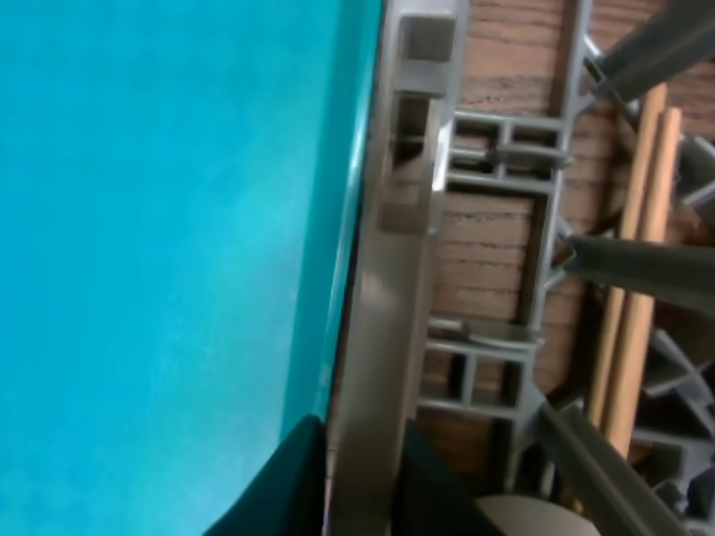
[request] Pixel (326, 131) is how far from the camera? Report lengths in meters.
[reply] I'd estimate 0.162 m.
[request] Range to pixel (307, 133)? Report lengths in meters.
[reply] That's 0.164 m.
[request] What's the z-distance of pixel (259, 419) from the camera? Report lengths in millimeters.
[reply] It's roughly 173 mm from the lens.
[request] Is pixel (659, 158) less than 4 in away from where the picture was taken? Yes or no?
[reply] no
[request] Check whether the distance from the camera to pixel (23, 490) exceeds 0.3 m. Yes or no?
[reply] no
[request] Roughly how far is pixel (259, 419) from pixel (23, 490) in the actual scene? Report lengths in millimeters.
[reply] 101 mm or so.
